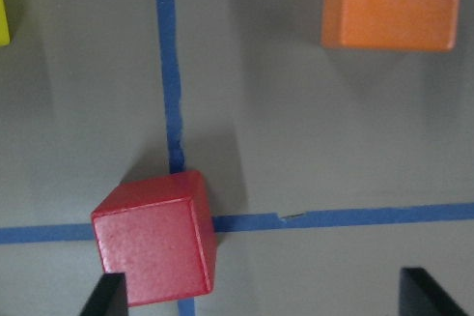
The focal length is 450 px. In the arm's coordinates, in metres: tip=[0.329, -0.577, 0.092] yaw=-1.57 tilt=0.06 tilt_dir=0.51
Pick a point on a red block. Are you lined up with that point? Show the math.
Red block: at (153, 223)
Going straight down, the gripper lands at: (252, 208)
Error right in the picture ≈ -0.047 m
Error up in the picture ≈ 0.007 m (measured parallel to the ground, though from here the point appears below the landing spot)
Picture right, in the arm's axes = (cos(yaw), sin(yaw)) = (cos(-1.57), sin(-1.57)) = (0.001, -1.000)
Picture up, in the arm's axes = (-sin(yaw), cos(yaw)) = (1.000, 0.001)
Move = error right * picture right + error up * picture up = -0.047 * (0.001, -1.000) + 0.007 * (1.000, 0.001) = (0.007, 0.047) m
New position = tip + move = (0.329, -0.577) + (0.007, 0.047) = (0.336, -0.530) m
Distance to move = sqrt(0.007^2 + 0.047^2) = 0.048 m
Lined up (within 0.02 m)? 0.048 >= 0.02, so no
